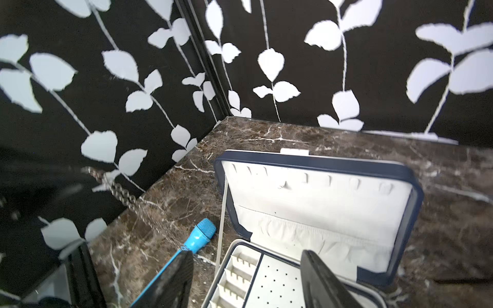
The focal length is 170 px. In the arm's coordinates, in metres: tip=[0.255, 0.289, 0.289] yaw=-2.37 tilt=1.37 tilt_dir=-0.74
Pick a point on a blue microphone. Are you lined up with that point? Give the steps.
Blue microphone: at (204, 230)
Going straight down, the gripper lands: below the picture
Error right in the picture ≈ -0.171 m
Error up in the picture ≈ 0.171 m
Picture right, in the arm's axes = (cos(yaw), sin(yaw)) = (cos(-2.37), sin(-2.37)) = (-0.717, -0.697)
Picture up, in the arm's axes = (-sin(yaw), cos(yaw)) = (0.697, -0.717)
Move = error right × picture right + error up × picture up = -0.171 × (-0.717, -0.697) + 0.171 × (0.697, -0.717) = (0.242, -0.003) m
Goal = tip + move = (0.255, 0.289) + (0.242, -0.003) = (0.497, 0.286) m
Length of the move = √(0.242² + (-0.003)²) = 0.242 m
Lined up (within 0.02 m)? 0.242 ≥ 0.02, so no
